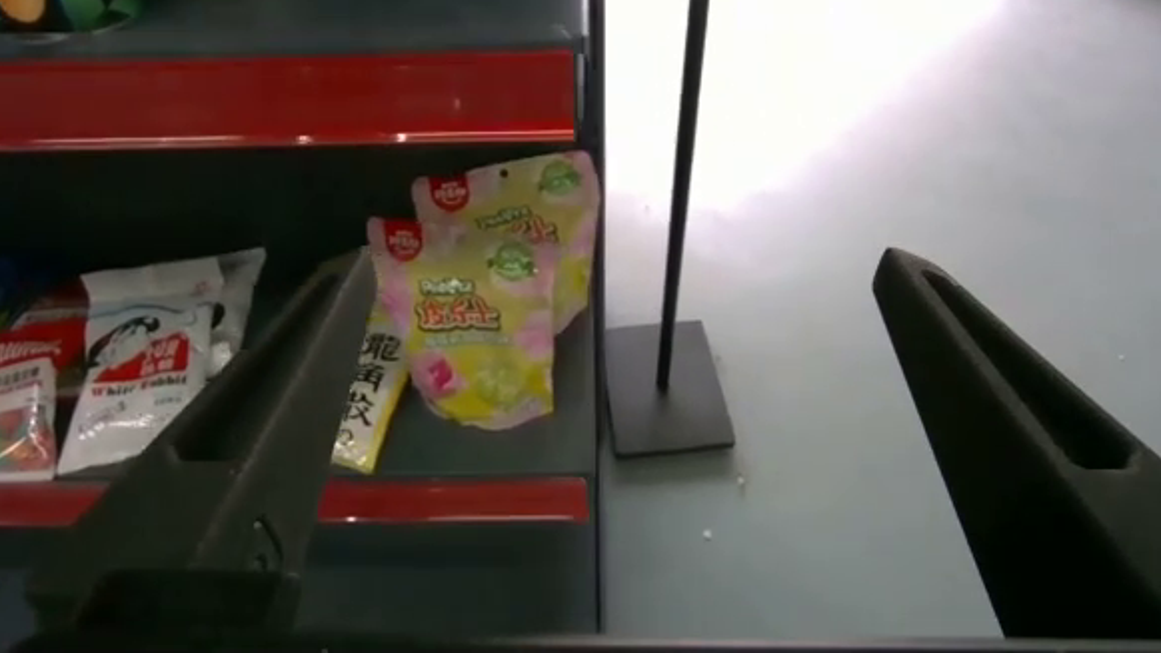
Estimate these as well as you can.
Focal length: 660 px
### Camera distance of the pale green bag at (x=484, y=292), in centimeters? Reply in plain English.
Looking through the camera, the pale green bag at (x=484, y=292) is about 56.2 cm away.

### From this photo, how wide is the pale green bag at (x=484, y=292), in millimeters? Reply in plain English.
Measured across, the pale green bag at (x=484, y=292) comes to 147 mm.

